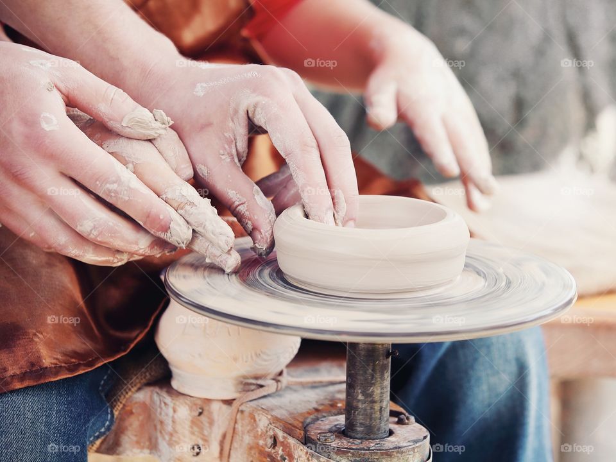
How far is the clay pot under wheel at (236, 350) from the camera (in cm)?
104.4
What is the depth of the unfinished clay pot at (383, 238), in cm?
95.0
